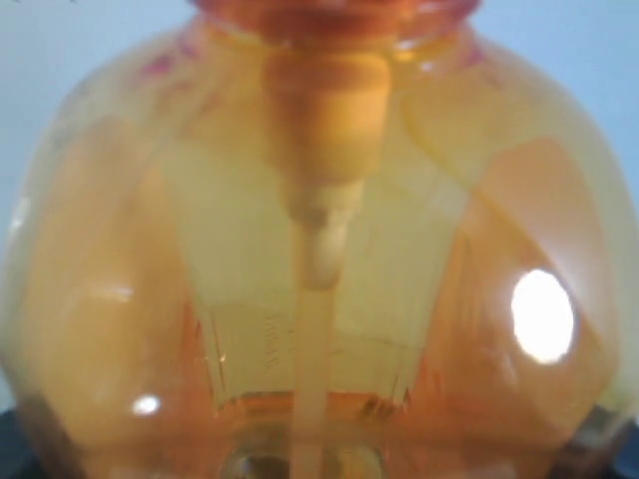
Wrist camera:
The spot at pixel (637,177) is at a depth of 461mm.
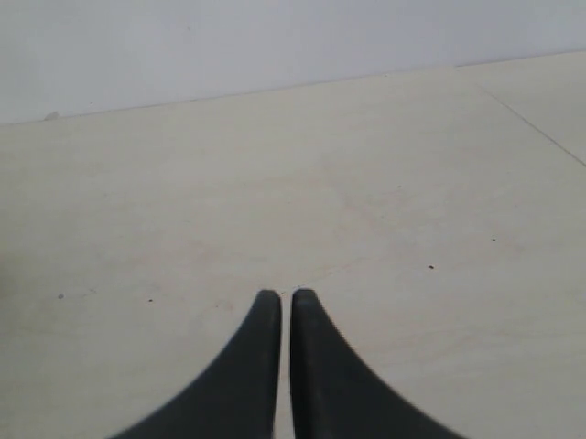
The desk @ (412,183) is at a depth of 450mm.
